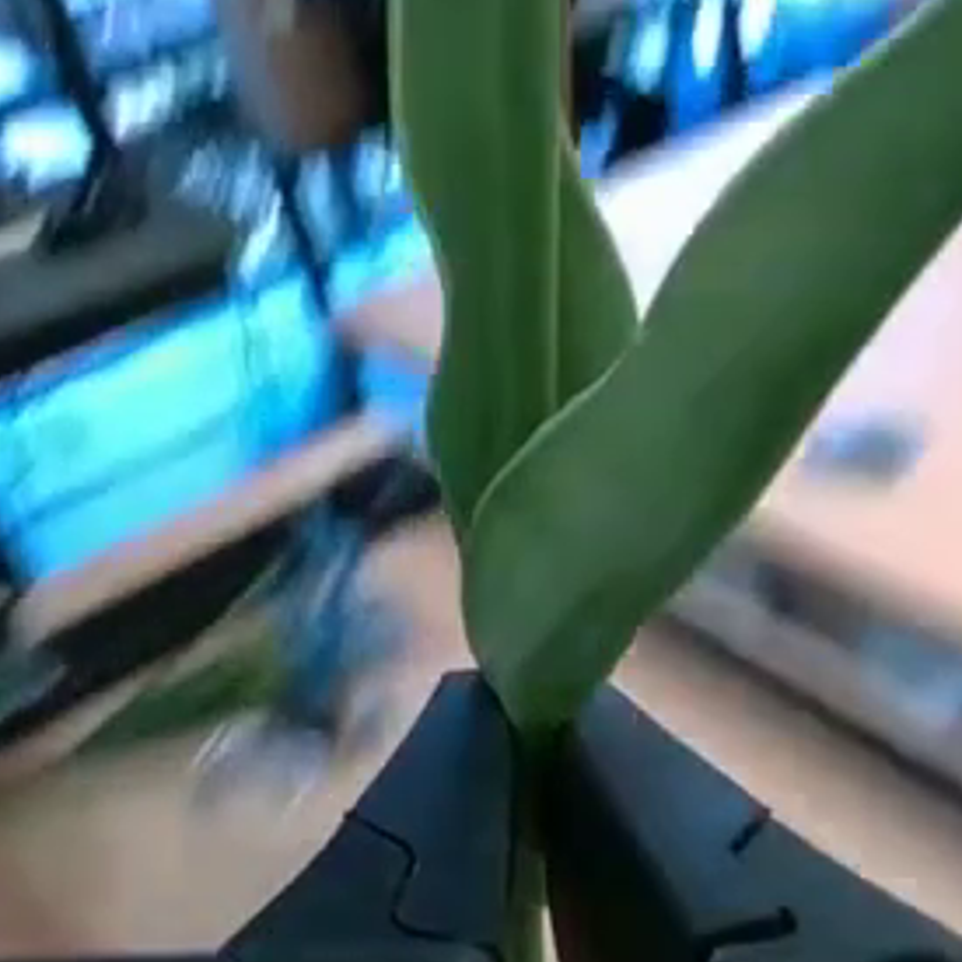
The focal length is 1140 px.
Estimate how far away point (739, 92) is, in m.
3.137
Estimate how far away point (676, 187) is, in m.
1.279
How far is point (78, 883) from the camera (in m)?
0.587
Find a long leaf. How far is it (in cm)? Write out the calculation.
Pixel: (641, 474)
Edge pixels: (724, 191), (879, 316)
Size in pixels = √((879 − 724)² + (316 − 191)²) = 199 px
Real size ≈ 1.6 cm
Distance from the camera = focal length × real size / size in pixels = 1140 × 1.6 / 199 = 9.2 cm
